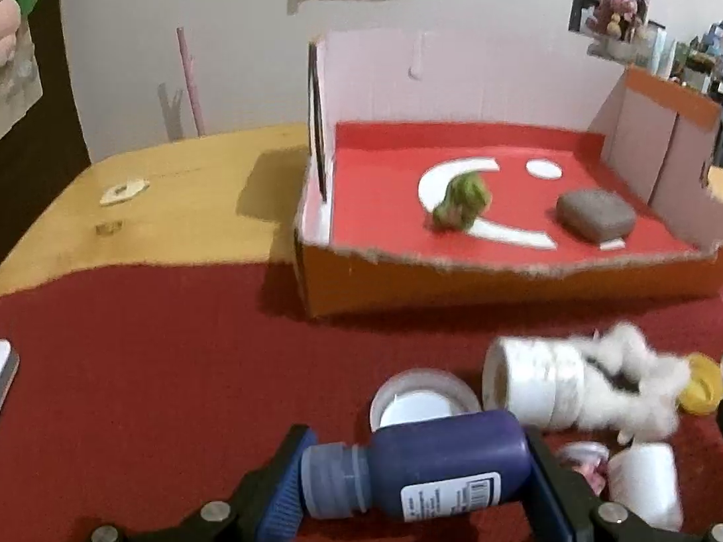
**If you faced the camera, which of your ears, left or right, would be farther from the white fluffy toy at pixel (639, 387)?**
Right.

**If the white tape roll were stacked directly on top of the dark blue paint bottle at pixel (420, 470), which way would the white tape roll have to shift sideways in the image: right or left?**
Left.

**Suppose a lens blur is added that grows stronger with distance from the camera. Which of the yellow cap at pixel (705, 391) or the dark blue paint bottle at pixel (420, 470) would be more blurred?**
The yellow cap.

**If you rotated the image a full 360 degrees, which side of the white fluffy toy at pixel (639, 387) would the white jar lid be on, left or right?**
Left.

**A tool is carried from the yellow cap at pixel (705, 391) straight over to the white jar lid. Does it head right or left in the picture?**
Left.

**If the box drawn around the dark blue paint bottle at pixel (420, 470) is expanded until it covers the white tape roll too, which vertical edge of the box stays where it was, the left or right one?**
Left.

